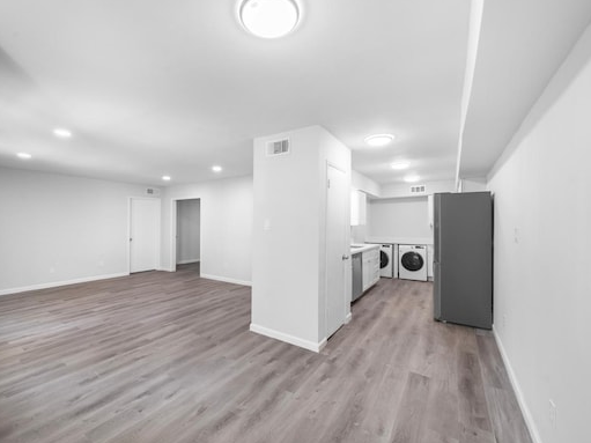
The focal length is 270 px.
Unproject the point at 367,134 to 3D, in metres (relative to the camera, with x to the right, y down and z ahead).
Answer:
(0.87, -1.07, 3.32)

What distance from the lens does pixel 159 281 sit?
620 cm

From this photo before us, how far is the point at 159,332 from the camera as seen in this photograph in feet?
10.8

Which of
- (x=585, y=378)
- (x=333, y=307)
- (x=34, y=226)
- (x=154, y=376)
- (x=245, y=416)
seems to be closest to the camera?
(x=585, y=378)

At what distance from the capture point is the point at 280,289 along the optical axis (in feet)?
10.5

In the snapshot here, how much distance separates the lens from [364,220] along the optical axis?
6458mm

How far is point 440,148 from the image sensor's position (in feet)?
13.3

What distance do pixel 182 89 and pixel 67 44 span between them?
75cm

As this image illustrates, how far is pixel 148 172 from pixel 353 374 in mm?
5571

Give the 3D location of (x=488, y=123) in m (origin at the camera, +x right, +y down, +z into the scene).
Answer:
(1.60, -0.82, 2.31)

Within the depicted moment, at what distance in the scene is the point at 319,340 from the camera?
2.95 m

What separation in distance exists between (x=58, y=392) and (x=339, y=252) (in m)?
3.07

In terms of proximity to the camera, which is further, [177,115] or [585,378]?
[177,115]

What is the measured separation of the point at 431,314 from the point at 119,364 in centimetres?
421

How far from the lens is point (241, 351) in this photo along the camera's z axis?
9.39ft

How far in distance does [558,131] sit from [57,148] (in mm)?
5477

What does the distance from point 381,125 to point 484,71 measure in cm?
155

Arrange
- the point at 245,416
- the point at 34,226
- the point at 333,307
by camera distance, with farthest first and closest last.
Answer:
1. the point at 34,226
2. the point at 333,307
3. the point at 245,416

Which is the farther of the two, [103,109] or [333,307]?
[333,307]

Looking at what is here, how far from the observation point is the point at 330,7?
1.37 m

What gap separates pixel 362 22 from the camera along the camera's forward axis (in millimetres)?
1483

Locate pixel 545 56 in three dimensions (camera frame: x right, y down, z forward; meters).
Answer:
(1.24, -0.82, 1.40)
